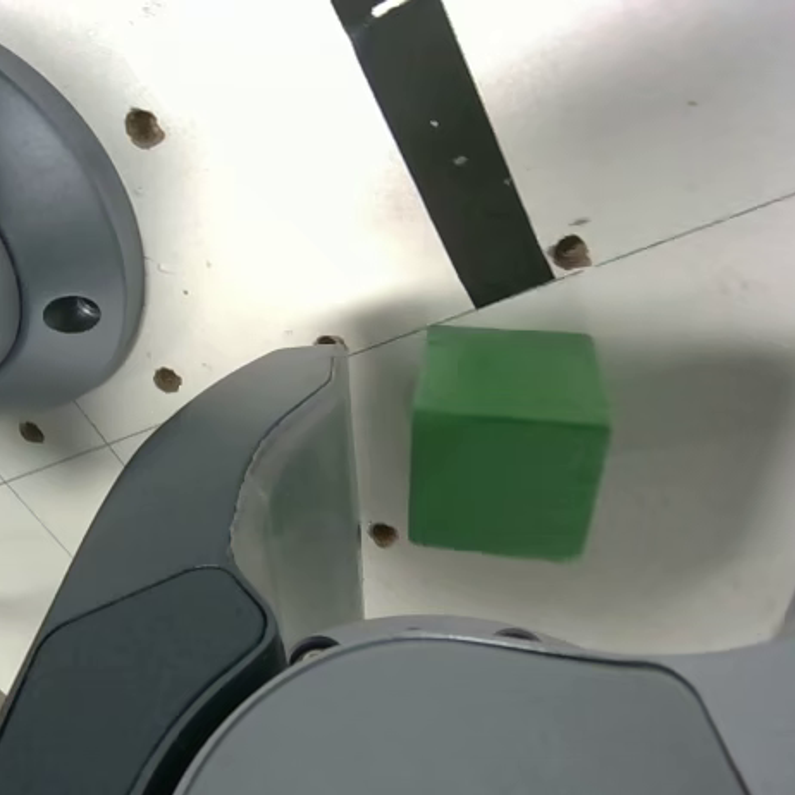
Operator: Does a 70 mm opening suffice to grasp the green cube across its width?
Robot: yep
Operator: What's the range from the camera to the green cube in millimeters? Roughly is fine.
Robot: 138
